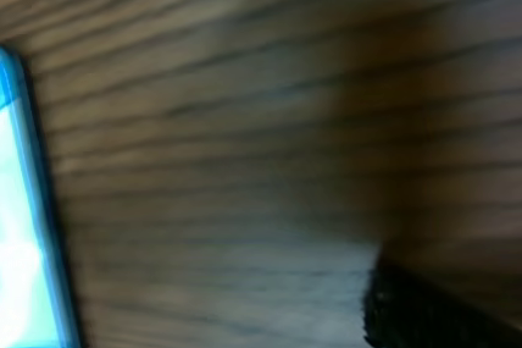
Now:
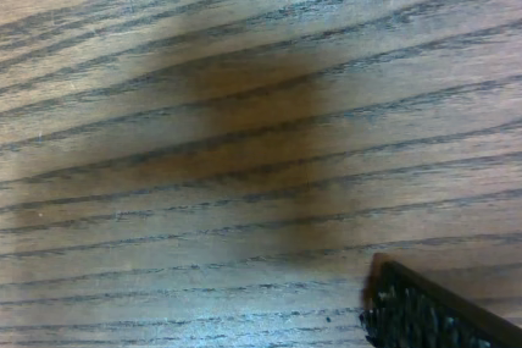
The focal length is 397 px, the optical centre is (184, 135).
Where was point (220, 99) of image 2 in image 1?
[382, 22]
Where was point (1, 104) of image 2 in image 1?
[130, 36]
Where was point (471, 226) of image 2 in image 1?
out of view
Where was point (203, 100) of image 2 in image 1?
[360, 24]
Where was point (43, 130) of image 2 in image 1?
[173, 62]
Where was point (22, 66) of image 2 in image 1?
out of view
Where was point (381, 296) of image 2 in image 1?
on the gripper
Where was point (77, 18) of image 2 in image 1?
out of view
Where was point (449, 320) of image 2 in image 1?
on the gripper
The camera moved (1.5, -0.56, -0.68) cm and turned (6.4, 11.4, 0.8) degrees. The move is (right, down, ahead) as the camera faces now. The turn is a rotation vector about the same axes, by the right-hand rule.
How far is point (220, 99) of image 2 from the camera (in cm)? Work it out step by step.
Same point in image 1: (382, 22)
Lens distortion: small
Without the rotation = (382, 22) rotated by (-6.4, -11.4, -0.8) degrees = (287, 73)
Parallax in x = 287 - 220 = 67 px
Pixels from centre = 287 - 184 = 103 px
Depth = (focal length × move right - pixels from centre × move ahead) / parallax = (397 × 1.5 - 103 × (-0.68)) / 67 = (595.5 - (-70.04)) / 67 = 665.54 / 67 = 9.9 cm
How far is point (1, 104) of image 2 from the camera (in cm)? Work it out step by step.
Same point in image 1: (130, 36)
Lens distortion: small
Without the rotation = (130, 36) rotated by (-6.4, -11.4, -0.8) degrees = (47, 80)
Parallax in x = 47 - 1 = 46 px
Pixels from centre = 47 - 184 = -137 px
Depth = (focal length × move right - pixels from centre × move ahead) / parallax = (397 × 1.5 - (-137) × (-0.68)) / 46 = (595.5 - 93.16) / 46 = 502.34 / 46 = 10.9 cm
